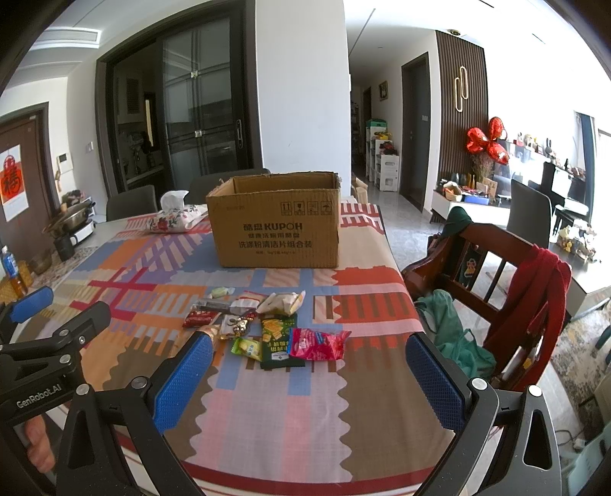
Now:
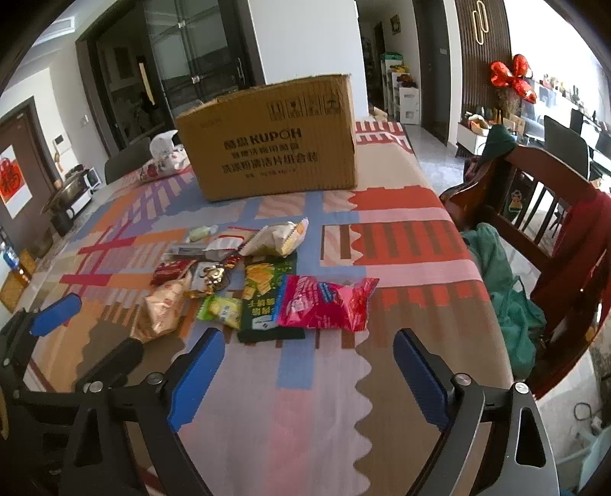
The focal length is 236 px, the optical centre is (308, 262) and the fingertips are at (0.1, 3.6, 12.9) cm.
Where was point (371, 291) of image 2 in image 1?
[346, 339]
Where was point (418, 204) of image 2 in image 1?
[382, 280]
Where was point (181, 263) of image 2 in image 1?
[210, 314]
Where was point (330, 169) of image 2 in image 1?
[320, 253]
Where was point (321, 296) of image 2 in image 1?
[316, 340]
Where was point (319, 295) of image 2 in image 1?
[315, 339]
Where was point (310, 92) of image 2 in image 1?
[312, 198]
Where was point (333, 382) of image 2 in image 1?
[324, 391]
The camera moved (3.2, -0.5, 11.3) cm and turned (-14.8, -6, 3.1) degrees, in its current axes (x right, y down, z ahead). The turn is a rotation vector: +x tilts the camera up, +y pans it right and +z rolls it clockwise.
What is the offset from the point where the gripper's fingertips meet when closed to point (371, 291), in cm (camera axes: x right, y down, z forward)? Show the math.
Match in image 1: (346, 339)
Lens distortion: too large to triangulate
Depth by eye ≈ 16.9 cm
Right of the camera = (x - centre x) × depth / focal length = (371 - 308) × 16.9 / 236 = 4.5 cm
Down from the camera = (y - centre y) × depth / focal length = (291 - 262) × 16.9 / 236 = 2.1 cm
Offset = (right, down, depth) - fingertips = (4.5, 2.1, 16.9) - (0.1, 3.6, 12.9) = (4.4, -1.5, 4.0) cm
Would closing now pinch that exact spot? no
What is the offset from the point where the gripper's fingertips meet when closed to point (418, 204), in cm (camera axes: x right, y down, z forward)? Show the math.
Match in image 1: (382, 280)
Lens distortion: too large to triangulate
Depth by eye ≈ 26.2 cm
Right of the camera ≈ 13.5 cm
Down from the camera ≈ -7.2 cm
Offset = (right, down, depth) - fingertips = (13.5, -7.2, 26.2) - (0.1, 3.6, 12.9) = (13.4, -10.8, 13.3) cm
Would closing now pinch that exact spot? no
